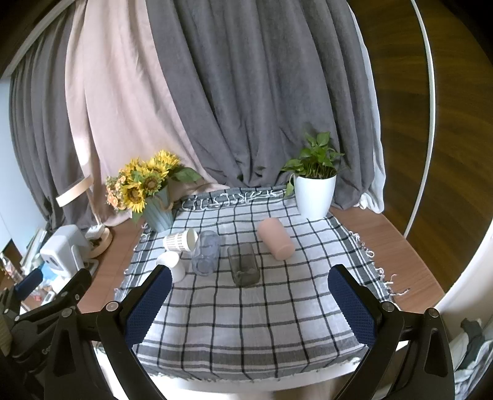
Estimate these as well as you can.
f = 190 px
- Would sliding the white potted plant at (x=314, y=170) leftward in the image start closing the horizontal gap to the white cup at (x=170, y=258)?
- yes
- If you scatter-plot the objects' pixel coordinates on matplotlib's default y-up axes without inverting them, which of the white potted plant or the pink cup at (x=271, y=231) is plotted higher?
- the pink cup
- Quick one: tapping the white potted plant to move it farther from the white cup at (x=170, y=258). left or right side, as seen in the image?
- left
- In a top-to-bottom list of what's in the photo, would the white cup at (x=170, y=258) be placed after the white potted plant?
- yes
